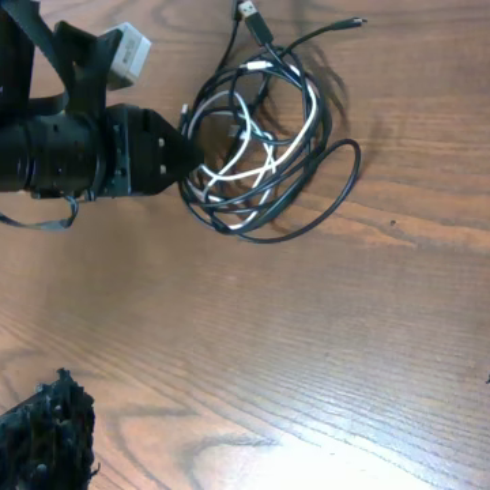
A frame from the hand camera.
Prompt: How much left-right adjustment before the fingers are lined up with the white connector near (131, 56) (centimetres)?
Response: 11.2 cm to the left

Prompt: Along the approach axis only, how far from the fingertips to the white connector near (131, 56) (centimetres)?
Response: about 29.2 cm

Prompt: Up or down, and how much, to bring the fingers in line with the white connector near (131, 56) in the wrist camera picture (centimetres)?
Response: 6.1 cm up

